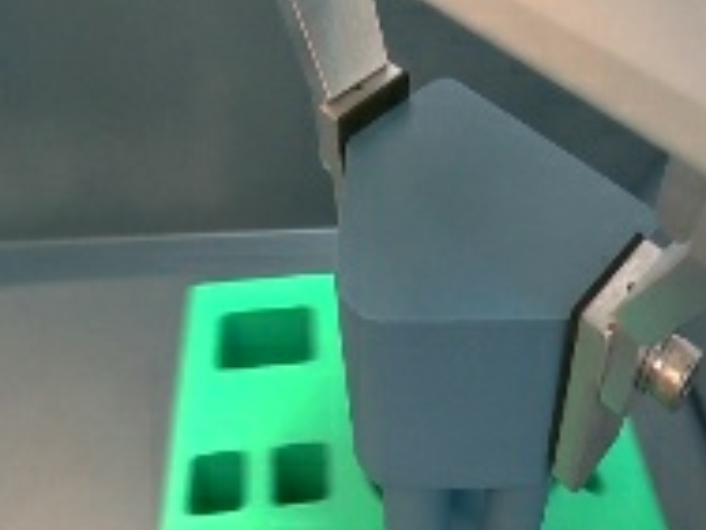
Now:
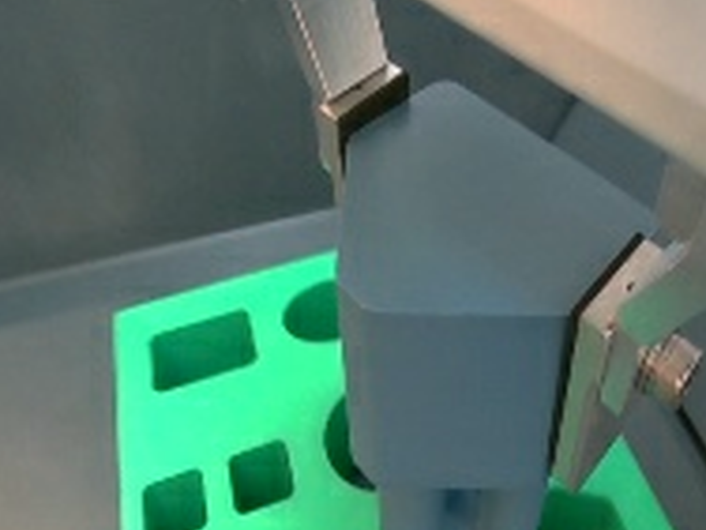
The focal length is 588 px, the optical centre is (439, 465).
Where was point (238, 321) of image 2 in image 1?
[303, 316]
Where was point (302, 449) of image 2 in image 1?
[343, 454]
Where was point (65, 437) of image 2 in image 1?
[136, 392]
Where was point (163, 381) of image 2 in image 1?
[224, 361]
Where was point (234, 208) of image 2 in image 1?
[319, 206]
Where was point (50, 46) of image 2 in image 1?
[171, 32]
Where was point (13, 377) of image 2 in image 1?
[99, 326]
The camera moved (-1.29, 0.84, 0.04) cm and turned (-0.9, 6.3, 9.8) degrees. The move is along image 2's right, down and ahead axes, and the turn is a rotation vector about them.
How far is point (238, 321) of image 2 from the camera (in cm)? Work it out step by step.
Match in image 1: (303, 316)
Lens distortion: small, but non-square pixels can throw off triangulation
Depth ≈ 32.7 cm
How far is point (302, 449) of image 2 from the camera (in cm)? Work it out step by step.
Match in image 1: (343, 454)
Lens distortion: small
Without the rotation = (343, 454) rotated by (0.9, -6.3, -9.8) degrees = (274, 467)
Disparity in x = 274 - 302 = -28 px
Pixels from centre = 274 - 439 = -165 px
Depth = (focal length × move right - pixels from centre × move ahead) / disparity = (588 × (-1.29) - (-165) × 0.04) / (-28) = (-758.52 - (-6.6)) / (-28) = -751.92 / (-28) = 26.9 cm
